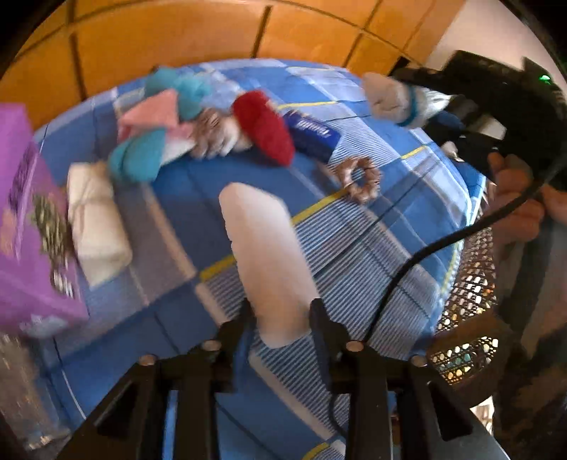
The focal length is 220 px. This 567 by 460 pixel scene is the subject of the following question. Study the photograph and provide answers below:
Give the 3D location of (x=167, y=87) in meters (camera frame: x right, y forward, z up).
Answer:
(-0.110, 0.147, 0.155)

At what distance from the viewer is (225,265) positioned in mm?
151

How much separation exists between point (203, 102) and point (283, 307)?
267 millimetres

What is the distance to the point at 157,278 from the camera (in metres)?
0.13

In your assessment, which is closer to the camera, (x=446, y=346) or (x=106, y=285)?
(x=106, y=285)

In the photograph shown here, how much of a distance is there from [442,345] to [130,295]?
0.28m

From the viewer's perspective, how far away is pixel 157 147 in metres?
0.14

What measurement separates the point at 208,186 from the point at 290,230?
0.284 feet

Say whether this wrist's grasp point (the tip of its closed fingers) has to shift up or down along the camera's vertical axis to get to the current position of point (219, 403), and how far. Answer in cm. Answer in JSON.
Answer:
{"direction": "down", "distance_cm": 6.4}

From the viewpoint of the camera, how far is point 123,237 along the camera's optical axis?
126 millimetres

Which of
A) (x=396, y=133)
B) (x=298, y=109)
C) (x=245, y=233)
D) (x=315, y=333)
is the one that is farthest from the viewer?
(x=396, y=133)

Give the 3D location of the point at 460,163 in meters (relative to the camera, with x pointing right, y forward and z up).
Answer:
(0.528, 0.444, 0.249)

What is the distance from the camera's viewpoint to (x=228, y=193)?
132 millimetres

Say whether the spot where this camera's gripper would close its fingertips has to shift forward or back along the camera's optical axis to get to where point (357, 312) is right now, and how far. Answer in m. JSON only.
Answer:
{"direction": "forward", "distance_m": 0.030}

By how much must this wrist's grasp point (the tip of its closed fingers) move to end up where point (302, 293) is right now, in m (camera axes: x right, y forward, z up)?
(0.012, -0.009, 0.008)

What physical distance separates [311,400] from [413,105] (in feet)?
0.75

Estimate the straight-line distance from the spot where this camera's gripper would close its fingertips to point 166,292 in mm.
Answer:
78

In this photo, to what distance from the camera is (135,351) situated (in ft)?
0.35

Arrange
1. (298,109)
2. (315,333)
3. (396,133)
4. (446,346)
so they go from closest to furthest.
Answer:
1. (315,333)
2. (446,346)
3. (298,109)
4. (396,133)

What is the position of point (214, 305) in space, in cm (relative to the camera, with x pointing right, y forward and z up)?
(-4.4, 13.7, -3.8)

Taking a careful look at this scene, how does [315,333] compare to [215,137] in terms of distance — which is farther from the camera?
[215,137]

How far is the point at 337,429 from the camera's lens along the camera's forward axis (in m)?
0.12

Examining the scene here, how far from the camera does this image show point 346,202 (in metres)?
0.21

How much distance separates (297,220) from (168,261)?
0.354 feet

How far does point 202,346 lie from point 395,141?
408 millimetres

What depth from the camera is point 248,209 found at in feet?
0.42

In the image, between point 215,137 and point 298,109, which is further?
point 298,109
